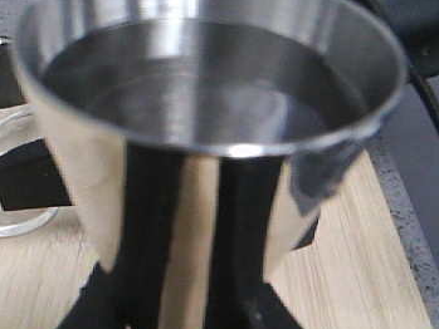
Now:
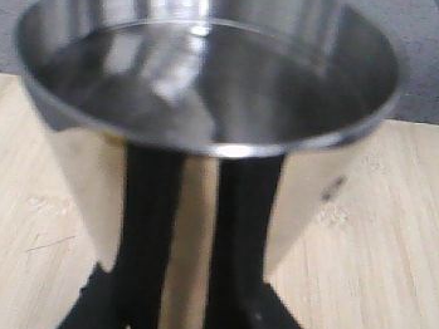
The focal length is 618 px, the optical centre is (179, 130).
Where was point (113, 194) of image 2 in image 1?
moved
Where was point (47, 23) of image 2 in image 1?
moved
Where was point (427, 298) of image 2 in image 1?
out of view
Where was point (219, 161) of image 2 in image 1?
moved
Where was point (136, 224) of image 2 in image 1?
on the gripper
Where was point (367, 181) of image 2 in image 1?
hidden
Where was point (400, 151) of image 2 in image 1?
hidden
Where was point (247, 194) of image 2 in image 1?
on the gripper
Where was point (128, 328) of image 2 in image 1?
on the gripper
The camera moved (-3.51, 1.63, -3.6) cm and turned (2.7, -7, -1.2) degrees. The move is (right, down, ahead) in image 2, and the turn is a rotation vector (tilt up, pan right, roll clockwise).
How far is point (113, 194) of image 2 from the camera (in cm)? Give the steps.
Same point in image 1: it moved, so can't triangulate
Estimated depth: about 7.5 cm
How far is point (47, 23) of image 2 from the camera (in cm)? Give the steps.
Same point in image 1: it moved, so can't triangulate
Estimated depth: about 9.6 cm
